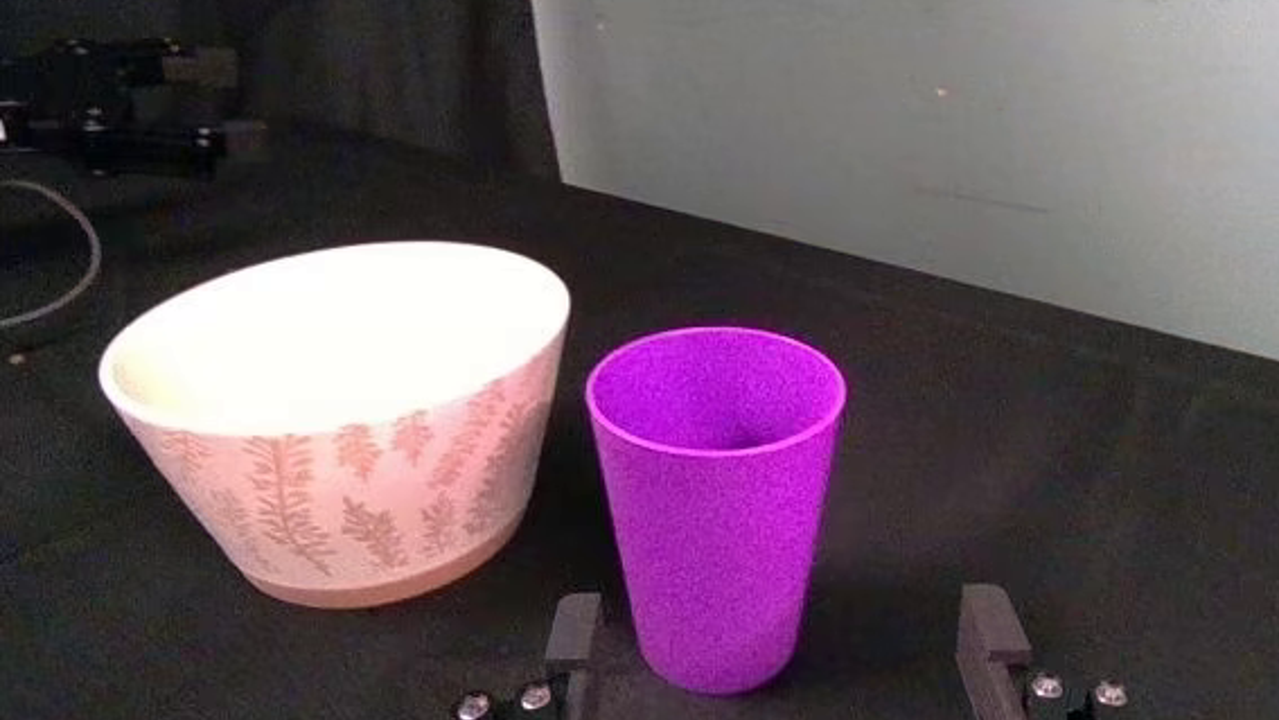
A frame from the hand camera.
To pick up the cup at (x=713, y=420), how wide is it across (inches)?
roughly 2.1 inches
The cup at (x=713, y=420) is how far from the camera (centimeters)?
Depth: 26.0 centimeters.
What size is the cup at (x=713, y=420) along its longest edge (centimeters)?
My estimate is 9.5 centimeters.
